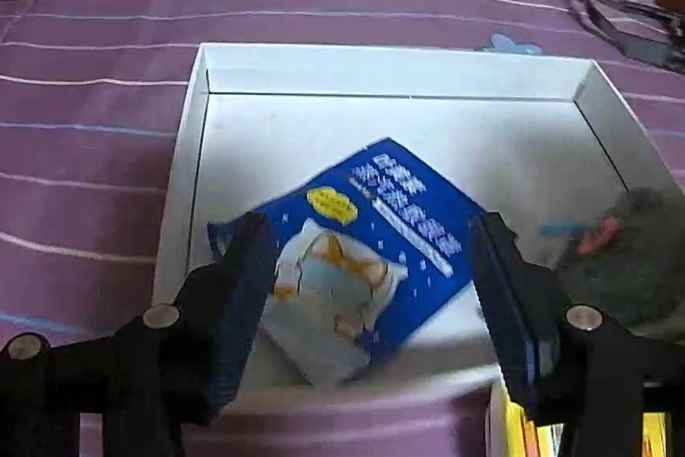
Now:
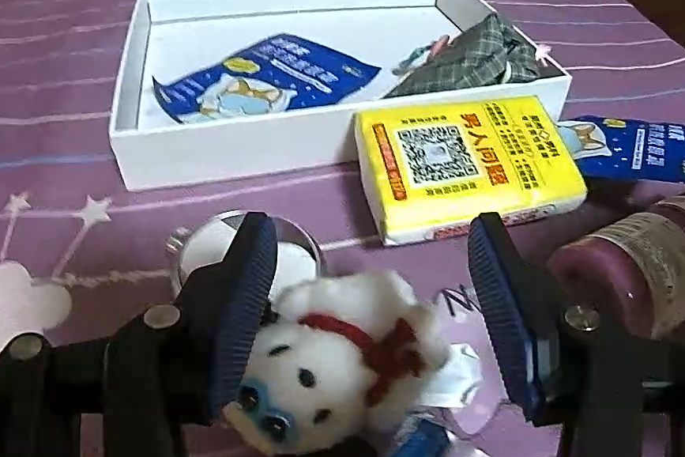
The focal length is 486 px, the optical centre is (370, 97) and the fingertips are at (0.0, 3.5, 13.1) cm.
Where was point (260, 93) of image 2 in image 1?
[357, 266]
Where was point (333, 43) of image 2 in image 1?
[454, 173]
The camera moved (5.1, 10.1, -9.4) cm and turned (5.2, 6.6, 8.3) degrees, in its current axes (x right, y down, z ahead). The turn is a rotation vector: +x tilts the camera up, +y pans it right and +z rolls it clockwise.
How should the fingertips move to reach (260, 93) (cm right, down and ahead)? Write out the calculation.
Match in image 1: (357, 266)
Lens distortion: small
Without the rotation = (357, 266) rotated by (-5.2, -6.6, -8.3) degrees = (328, 323)
Disparity in y = 323 − 93 = 230 px
Pixels from centre = 323 − 97 = 226 px
Depth = (focal length × move down − pixels from centre × move ahead) ÷ disparity = (486 × 10.1 − 226 × (-9.4)) ÷ 230 = (4908.6 − (-2124.4)) ÷ 230 = 7033 ÷ 230 = 30.6 cm
Right of the camera = (x − centre x) × depth ÷ focal length = (260 − 370) × 30.6 ÷ 486 = -6.9 cm
Down from the camera = (y − centre y) × depth ÷ focal length = (93 − 97) × 30.6 ÷ 486 = -0.3 cm
Offset = (right, down, depth) − fingertips = (-6.9, -0.3, 30.6) − (0.0, 3.5, 13.1) = (-6.9, -3.8, 17.5) cm
Between the fingers? no
